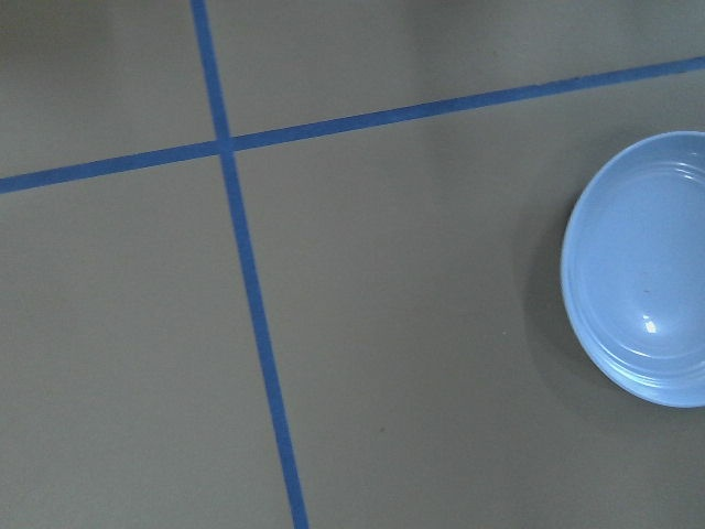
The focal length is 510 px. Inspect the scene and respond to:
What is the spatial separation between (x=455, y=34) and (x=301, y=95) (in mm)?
121

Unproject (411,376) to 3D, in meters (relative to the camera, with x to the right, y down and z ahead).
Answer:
(0.041, 0.076, 0.359)

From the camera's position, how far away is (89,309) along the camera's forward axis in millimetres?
328

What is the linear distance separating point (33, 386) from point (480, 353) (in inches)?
11.69

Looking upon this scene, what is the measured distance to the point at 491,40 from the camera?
14.64 inches

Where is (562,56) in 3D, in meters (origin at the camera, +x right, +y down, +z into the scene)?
(0.155, -0.156, 0.380)

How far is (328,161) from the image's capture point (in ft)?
1.157

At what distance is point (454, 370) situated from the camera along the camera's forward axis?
0.364 metres

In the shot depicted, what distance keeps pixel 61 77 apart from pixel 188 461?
0.262 m

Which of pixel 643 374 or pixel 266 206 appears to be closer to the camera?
pixel 266 206

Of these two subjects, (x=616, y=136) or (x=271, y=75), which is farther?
(x=616, y=136)

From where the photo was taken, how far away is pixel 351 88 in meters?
0.356

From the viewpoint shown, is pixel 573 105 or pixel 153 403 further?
pixel 573 105

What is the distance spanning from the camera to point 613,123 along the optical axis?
38.4cm

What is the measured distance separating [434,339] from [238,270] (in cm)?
14.4

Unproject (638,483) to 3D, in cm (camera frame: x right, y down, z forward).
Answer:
(21.5, 16.3, 38.4)

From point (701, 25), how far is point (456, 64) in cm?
20.3

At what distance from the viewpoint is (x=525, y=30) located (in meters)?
0.376

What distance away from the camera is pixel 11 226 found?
32.2 centimetres

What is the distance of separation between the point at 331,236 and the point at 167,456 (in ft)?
0.591

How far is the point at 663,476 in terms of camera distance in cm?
38.7
